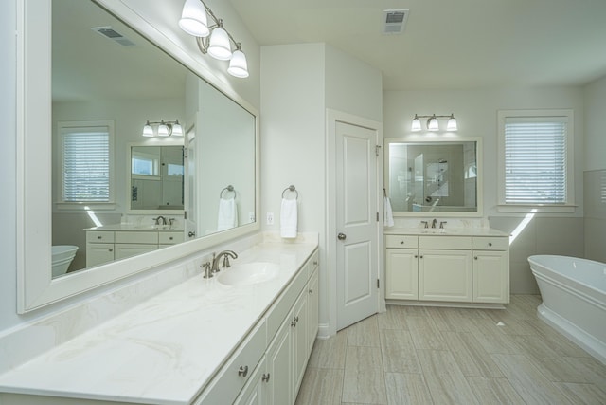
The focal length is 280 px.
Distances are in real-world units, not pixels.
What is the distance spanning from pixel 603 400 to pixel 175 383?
2.68m

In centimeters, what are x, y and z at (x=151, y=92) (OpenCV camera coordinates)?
(-71, -51, 131)

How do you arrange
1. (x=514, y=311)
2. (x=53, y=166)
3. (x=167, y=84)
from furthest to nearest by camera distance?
(x=514, y=311)
(x=167, y=84)
(x=53, y=166)

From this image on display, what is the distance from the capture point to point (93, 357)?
81cm

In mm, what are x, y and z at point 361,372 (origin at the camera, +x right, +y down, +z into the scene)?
(446, 1298, 2168)

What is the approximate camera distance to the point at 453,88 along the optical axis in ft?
12.6

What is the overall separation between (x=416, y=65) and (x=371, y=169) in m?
1.26

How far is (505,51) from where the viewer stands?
9.36ft

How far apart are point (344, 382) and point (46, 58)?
2.36 m

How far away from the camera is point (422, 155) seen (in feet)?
12.5

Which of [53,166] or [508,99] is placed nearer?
[53,166]

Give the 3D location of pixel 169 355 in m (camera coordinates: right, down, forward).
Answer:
(-0.38, 0.43, 0.80)

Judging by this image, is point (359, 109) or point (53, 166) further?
point (359, 109)

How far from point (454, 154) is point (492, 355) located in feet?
8.00

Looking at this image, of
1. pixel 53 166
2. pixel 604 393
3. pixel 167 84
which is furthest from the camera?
pixel 604 393

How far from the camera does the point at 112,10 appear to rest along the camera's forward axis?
1.04 meters

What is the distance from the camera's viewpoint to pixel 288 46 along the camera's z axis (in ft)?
8.96

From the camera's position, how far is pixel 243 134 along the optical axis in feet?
7.88

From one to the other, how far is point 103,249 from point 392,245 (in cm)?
302

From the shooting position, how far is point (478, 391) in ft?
6.42

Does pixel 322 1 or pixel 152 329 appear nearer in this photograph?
pixel 152 329

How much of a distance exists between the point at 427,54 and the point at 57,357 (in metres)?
3.48

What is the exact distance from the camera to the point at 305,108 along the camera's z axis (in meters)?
2.70
